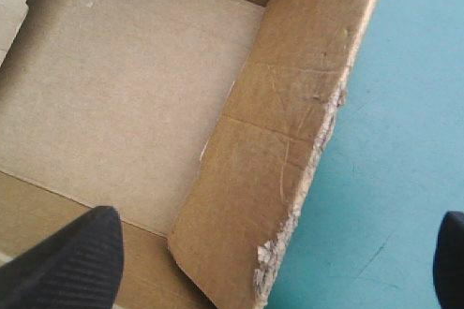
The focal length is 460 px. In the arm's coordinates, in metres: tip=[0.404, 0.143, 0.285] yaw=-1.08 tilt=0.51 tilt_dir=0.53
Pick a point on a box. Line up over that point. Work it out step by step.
Box: pixel (168, 89)
Going straight down, the gripper lands at: (280, 222)
Gap right in the image: about -0.079 m
Gap up in the image: about 0.079 m
Image right, in the arm's axes = (cos(yaw), sin(yaw)) = (cos(-1.08), sin(-1.08)) = (0.471, -0.882)
Image up, in the arm's axes = (-sin(yaw), cos(yaw)) = (0.882, 0.471)
Move = gap right * image right + gap up * image up = -0.079 * (0.471, -0.882) + 0.079 * (0.882, 0.471) = (0.032, 0.107) m
Goal = tip + move = (0.404, 0.143) + (0.032, 0.107) = (0.436, 0.250) m
Length of the move = sqrt(0.032^2 + 0.107^2) = 0.112 m
Already lined up (within 0.02 m)? 0.112 >= 0.02, so no
